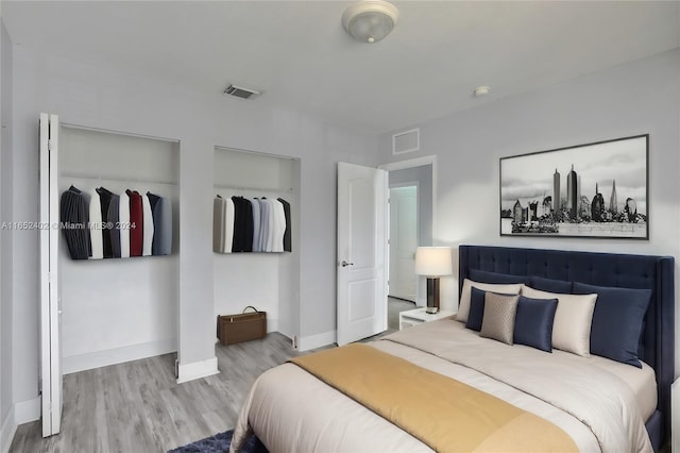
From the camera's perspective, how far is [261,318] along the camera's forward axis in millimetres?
4188

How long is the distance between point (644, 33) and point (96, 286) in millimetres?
4756

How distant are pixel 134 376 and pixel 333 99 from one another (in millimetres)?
3116

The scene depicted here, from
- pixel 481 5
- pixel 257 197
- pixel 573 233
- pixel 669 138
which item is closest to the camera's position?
pixel 481 5

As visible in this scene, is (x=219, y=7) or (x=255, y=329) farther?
(x=255, y=329)

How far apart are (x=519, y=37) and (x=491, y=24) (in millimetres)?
273

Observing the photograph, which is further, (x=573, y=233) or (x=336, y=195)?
(x=336, y=195)

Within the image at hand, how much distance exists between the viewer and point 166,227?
11.2 ft

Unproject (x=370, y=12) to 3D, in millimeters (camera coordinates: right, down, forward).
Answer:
(165, -1169, 1925)

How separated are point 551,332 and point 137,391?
3176 mm

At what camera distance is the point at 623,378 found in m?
2.01

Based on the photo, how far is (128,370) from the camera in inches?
130

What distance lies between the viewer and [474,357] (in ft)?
7.07

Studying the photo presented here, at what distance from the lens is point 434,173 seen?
3.88 metres

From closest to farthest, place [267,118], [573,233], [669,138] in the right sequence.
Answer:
[669,138]
[573,233]
[267,118]

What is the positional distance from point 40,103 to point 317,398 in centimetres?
275

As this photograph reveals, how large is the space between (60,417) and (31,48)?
250 centimetres

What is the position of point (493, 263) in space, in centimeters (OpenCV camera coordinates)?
(140, 33, 322)

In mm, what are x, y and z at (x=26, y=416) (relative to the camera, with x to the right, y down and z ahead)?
(-2157, 1303, 2422)

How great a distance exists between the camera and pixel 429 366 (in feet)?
6.74

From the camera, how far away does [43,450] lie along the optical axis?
2.14m

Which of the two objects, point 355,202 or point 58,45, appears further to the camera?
point 355,202

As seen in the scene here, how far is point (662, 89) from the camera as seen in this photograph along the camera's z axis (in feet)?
7.88
